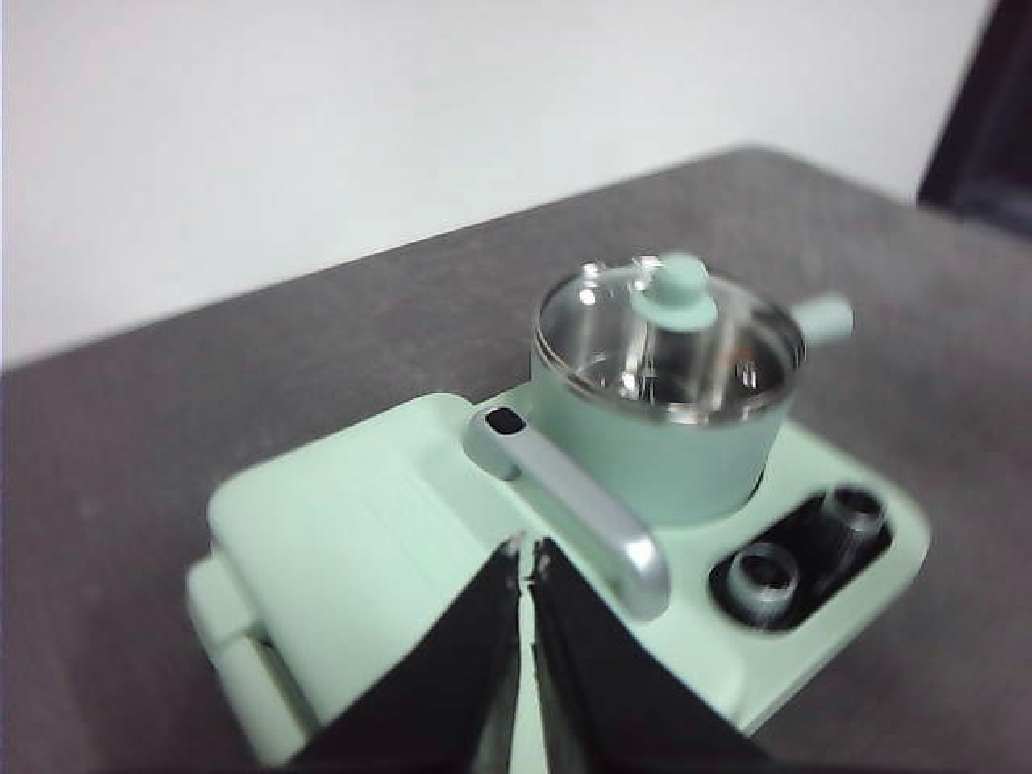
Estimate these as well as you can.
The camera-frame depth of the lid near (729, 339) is 0.47 meters.
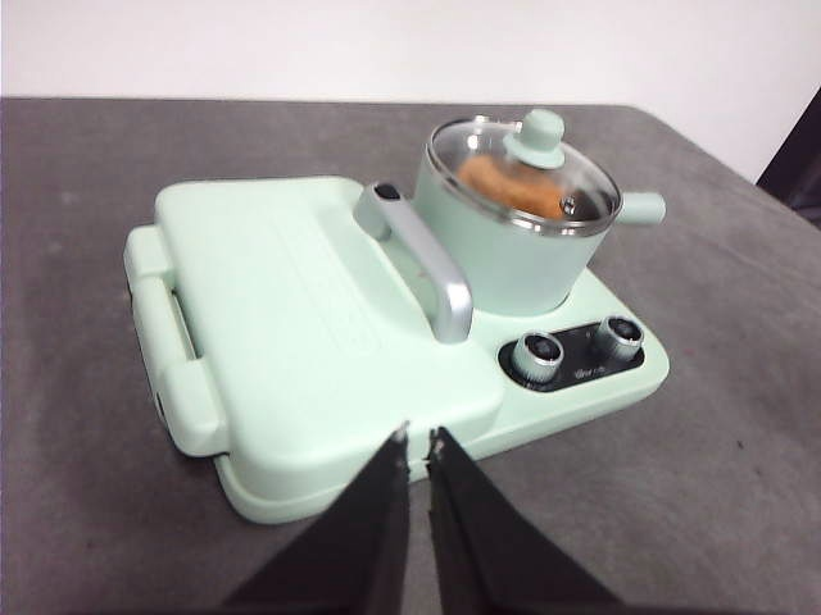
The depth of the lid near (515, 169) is 0.44 meters.
